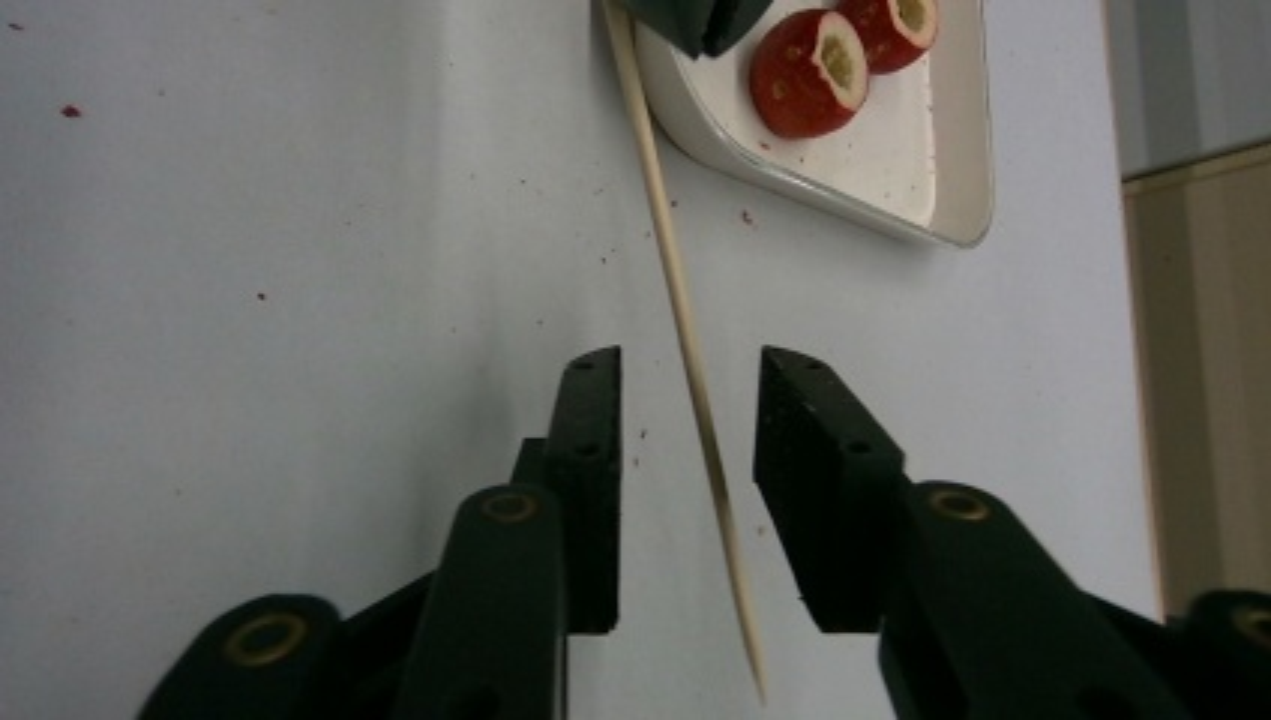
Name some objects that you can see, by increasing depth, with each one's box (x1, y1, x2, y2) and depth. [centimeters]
- red hawthorn fruit: [749, 9, 869, 138], 15.8 cm
- white tray: [636, 0, 992, 249], 22.3 cm

